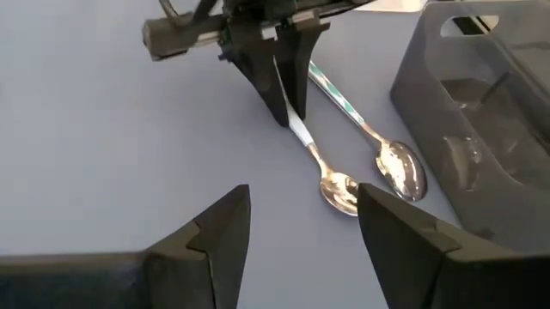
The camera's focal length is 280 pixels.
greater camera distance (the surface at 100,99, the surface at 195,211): surface at 100,99
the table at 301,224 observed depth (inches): 8.1
